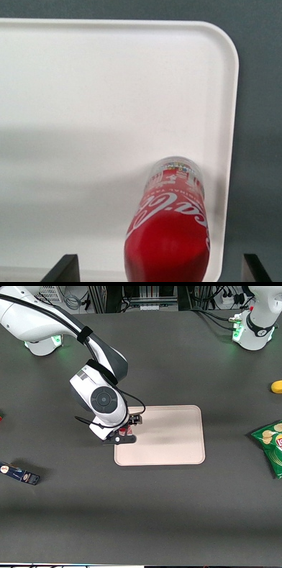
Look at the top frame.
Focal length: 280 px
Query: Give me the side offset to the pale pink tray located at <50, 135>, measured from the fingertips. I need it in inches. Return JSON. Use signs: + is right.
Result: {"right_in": -4.3}
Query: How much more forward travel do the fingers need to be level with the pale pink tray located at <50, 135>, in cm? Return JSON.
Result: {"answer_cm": 11.4}
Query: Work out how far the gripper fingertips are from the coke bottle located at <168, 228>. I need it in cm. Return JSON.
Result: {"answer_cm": 2.2}
